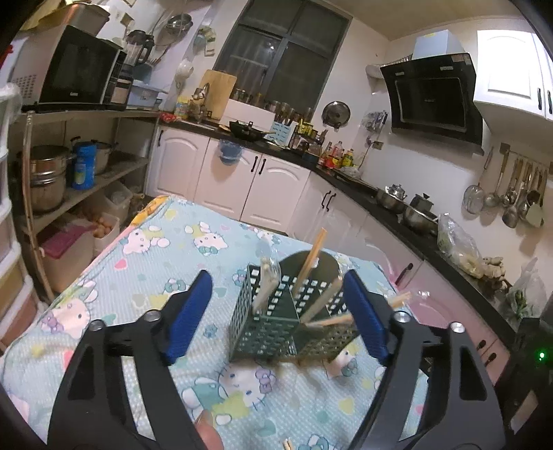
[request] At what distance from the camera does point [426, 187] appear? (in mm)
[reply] 1163 mm or so.
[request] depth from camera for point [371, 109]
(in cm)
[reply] It's 190.8 cm away.
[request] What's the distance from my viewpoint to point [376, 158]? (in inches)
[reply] Somewhere near 68.4 in.
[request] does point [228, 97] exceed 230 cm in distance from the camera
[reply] No.
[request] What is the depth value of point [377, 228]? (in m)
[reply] 0.853 m from the camera.
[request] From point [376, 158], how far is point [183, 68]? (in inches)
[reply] ~75.2 in
